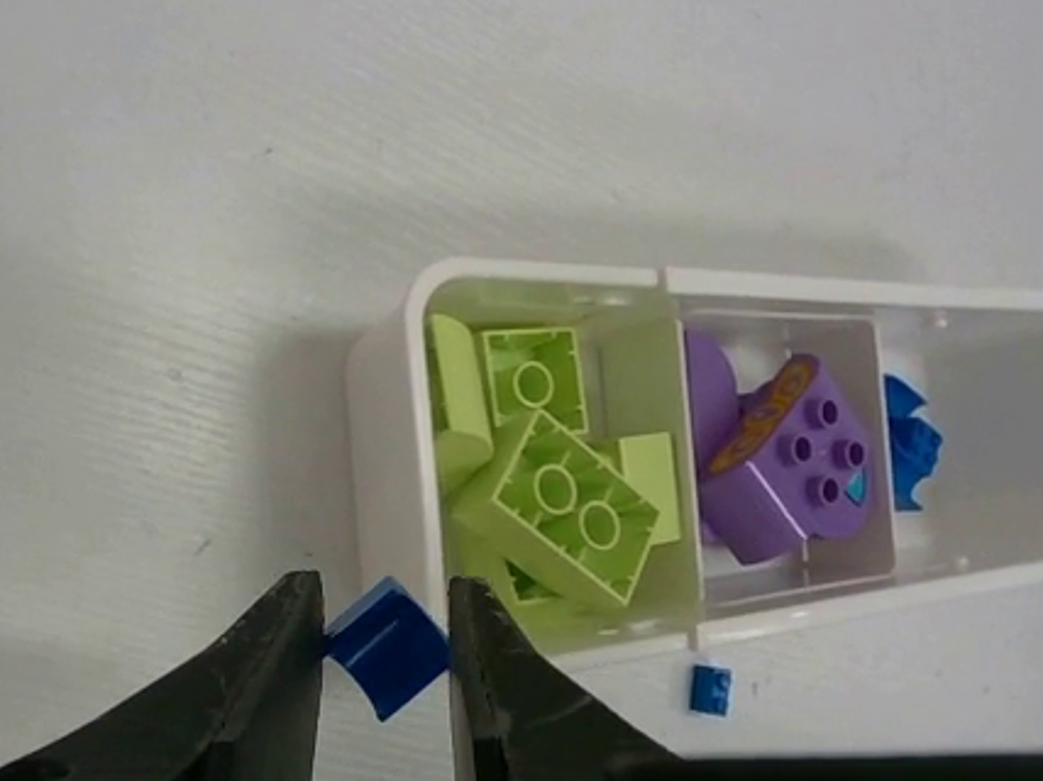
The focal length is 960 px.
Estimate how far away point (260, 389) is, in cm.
25.8
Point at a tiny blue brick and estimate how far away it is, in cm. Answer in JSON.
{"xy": [392, 647], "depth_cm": 15.4}
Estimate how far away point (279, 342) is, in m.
0.261
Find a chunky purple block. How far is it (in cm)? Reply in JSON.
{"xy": [777, 489], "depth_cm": 26.9}
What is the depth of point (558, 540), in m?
0.250
